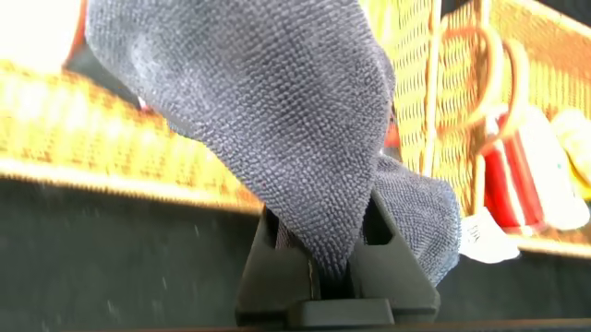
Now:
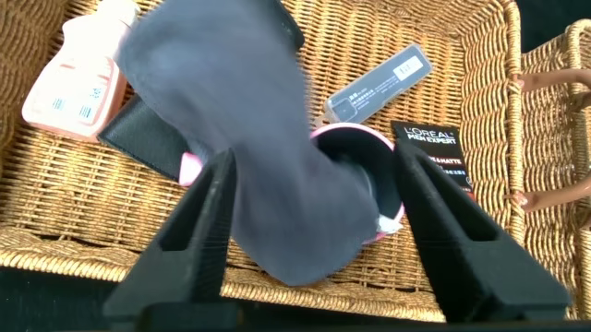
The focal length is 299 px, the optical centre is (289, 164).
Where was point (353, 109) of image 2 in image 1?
hidden
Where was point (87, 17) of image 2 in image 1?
out of view
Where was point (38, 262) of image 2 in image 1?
[18, 165]
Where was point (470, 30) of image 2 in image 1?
out of view
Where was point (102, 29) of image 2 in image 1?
out of view
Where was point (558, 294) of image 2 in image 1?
on the gripper
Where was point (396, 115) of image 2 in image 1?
hidden
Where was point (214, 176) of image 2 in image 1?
on the gripper
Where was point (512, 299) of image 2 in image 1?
on the gripper
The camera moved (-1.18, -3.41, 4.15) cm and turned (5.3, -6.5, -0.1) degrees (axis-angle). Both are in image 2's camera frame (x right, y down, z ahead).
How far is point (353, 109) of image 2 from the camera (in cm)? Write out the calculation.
Same point in image 1: hidden, so can't triangulate
Depth ~ 26.6 cm
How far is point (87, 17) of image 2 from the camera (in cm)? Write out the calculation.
Same point in image 1: out of view, so can't triangulate
Depth ~ 22.7 cm
